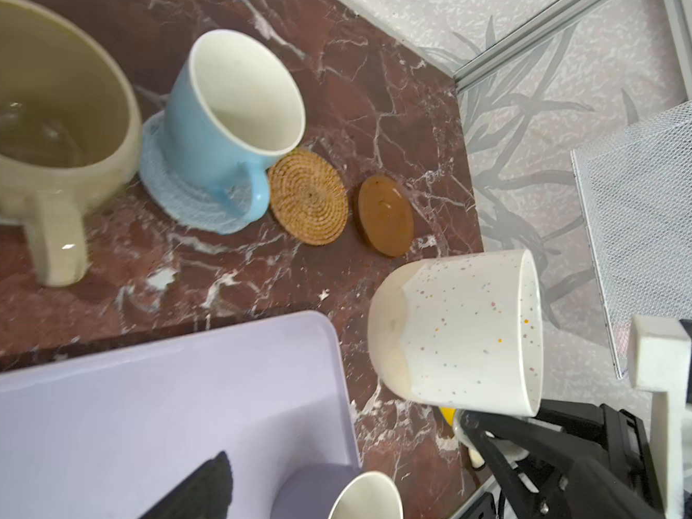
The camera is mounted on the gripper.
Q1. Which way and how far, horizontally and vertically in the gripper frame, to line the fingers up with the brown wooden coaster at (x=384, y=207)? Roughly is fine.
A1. Left: 1 inch, down: 2 inches

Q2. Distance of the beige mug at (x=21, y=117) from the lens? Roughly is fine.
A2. 9 inches

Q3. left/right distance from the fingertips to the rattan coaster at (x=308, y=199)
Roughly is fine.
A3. Left: 4 inches

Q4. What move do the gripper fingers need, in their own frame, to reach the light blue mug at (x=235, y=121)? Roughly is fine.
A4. Left: 6 inches, up: 3 inches, forward: 11 inches

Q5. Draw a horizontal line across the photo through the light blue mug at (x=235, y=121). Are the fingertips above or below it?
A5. Below

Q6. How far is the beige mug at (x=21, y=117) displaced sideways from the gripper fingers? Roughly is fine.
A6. Left: 10 inches

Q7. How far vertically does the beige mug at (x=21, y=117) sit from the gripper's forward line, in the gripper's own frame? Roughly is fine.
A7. Up: 3 inches

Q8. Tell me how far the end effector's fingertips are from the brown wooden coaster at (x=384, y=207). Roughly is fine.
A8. 17 inches

